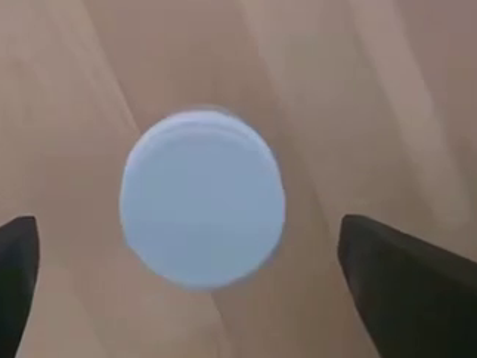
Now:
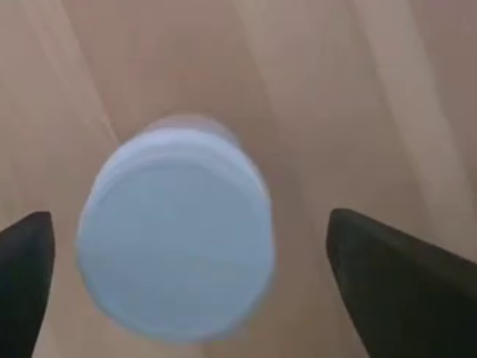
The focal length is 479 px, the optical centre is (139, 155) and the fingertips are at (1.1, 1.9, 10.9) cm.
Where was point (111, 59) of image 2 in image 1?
[130, 57]
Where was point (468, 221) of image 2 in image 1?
[458, 198]
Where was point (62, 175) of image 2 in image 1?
[89, 163]
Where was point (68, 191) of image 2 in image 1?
[97, 177]
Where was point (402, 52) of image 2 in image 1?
[391, 45]
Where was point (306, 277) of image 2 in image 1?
[317, 252]
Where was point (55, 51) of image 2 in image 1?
[79, 50]
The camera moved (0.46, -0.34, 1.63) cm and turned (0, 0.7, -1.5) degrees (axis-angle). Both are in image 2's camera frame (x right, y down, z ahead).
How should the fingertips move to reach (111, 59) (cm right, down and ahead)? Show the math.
Same point in image 1: (130, 57)
Lens distortion: small
Corrected for the turn = (130, 57) rotated by (0, -0.7, 1.5) degrees = (127, 57)
Disparity in x = 127 - 111 = 16 px
Pixels from centre = 127 - 139 = -12 px
Depth = (focal length · move right - pixels from centre · move ahead) / disparity = (479 · 0.46 - (-12) · 1.63) / 16 = (220.34 - (-19.56)) / 16 = 239.9 / 16 = 15.0 cm
Right of the camera = (x - centre x) · depth / focal length = (111 - 139) · 15.0 / 479 = -0.9 cm
Down from the camera = (y - centre y) · depth / focal length = (59 - 155) · 15.0 / 479 = -3.0 cm
Offset = (right, down, depth) - fingertips = (-0.9, -3.0, 15.0) - (1.1, 1.9, 10.9) = (-2.0, -4.9, 4.1) cm
Between the fingers? no
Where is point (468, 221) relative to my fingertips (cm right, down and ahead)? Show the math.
Same point in image 1: (458, 198)
Lens distortion: small
Corrected for the turn = (458, 198) rotated by (0, -0.7, 1.5) degrees = (448, 206)
Disparity in x = 448 - 468 = -20 px
Pixels from centre = 448 - 139 = 309 px
Depth = (focal length · move right - pixels from centre · move ahead) / disparity = (479 · 0.46 - 309 · 1.63) / (-20) = (220.34 - 503.67) / (-20) = -283.33 / (-20) = 14.2 cm
Right of the camera ≈ 9.9 cm
Down from the camera ≈ 2.0 cm
Offset = (right, down, depth) - fingertips = (9.9, 2.0, 14.2) - (1.1, 1.9, 10.9) = (8.8, 0.1, 3.3) cm
Between the fingers? no
